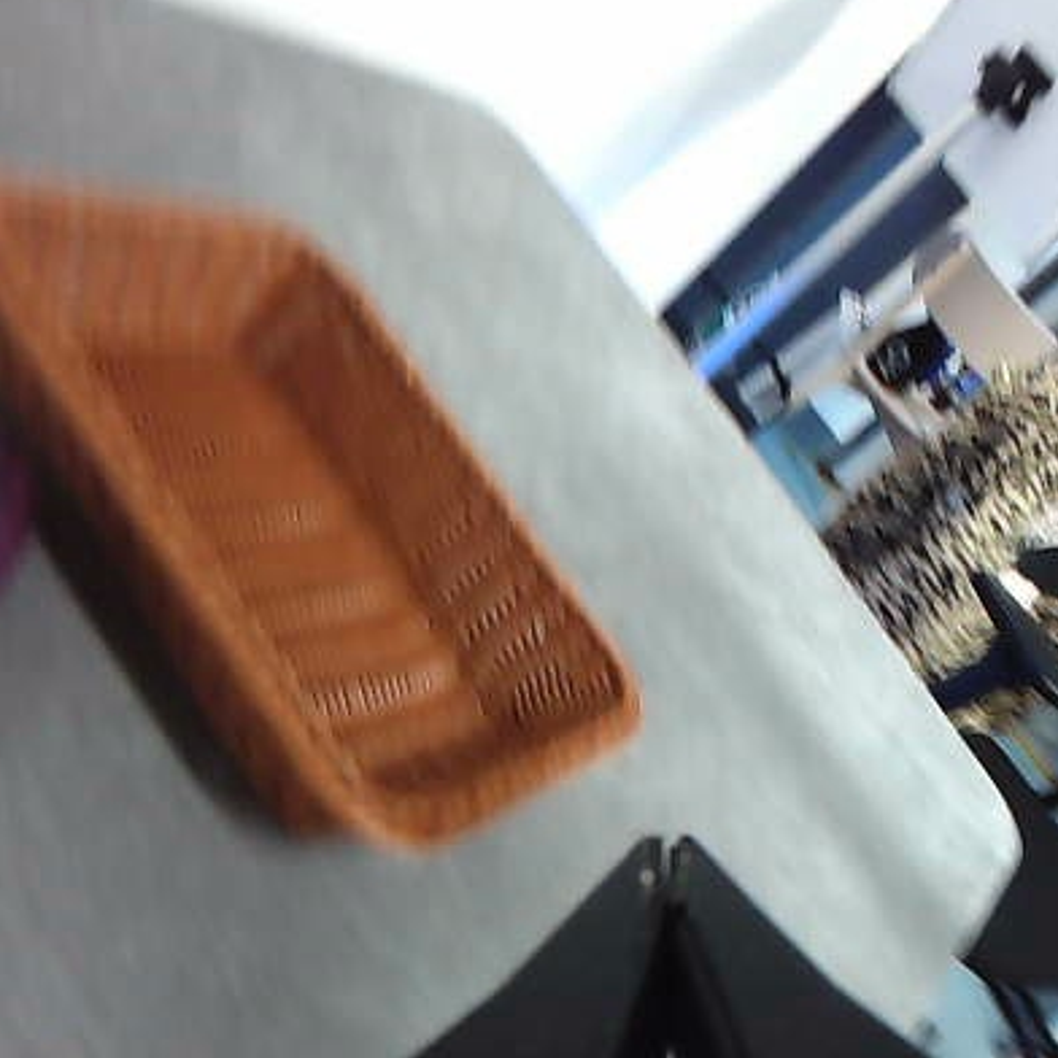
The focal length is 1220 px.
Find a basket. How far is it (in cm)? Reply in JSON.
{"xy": [282, 508], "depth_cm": 53.1}
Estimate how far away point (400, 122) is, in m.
0.90
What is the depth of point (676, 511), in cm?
83.4
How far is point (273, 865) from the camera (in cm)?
42.7
